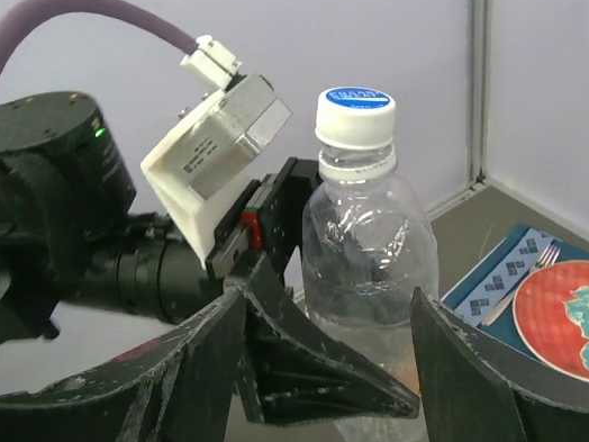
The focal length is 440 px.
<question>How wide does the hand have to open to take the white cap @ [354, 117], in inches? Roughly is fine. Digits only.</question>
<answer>1</answer>
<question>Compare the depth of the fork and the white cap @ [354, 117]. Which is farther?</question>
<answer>fork</answer>
